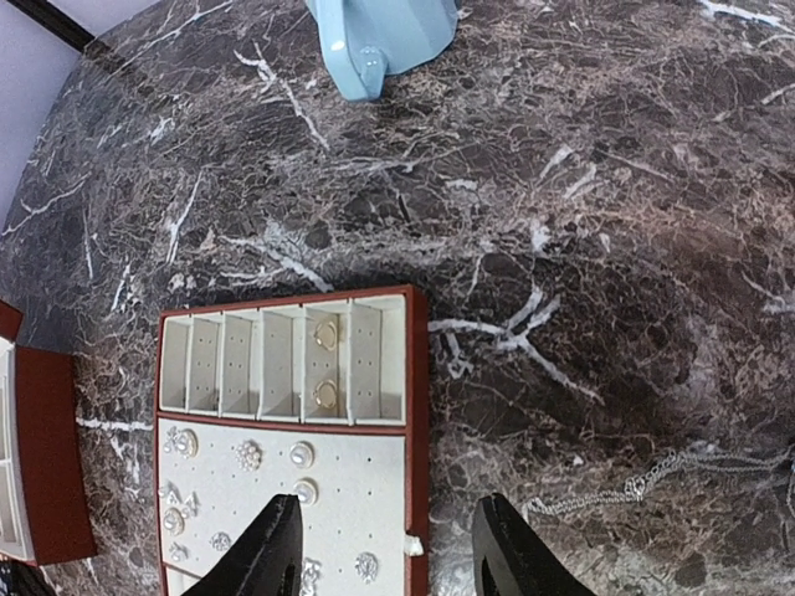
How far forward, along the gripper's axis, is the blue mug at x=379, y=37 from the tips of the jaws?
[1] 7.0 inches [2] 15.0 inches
1
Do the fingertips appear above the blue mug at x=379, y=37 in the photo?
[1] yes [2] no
2
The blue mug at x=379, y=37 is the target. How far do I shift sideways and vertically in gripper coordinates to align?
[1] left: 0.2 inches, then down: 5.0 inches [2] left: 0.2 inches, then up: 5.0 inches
2
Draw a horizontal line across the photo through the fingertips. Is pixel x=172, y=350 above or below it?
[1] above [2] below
1
